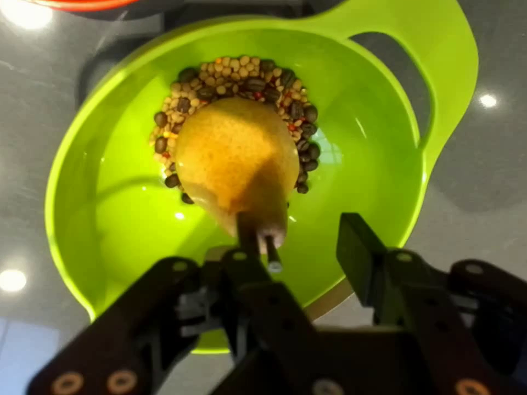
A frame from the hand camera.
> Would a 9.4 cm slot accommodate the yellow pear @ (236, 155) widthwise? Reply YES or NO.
YES.
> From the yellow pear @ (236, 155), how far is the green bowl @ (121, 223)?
Roughly 9.9 cm.
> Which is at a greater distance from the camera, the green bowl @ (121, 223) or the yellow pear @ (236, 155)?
The green bowl.
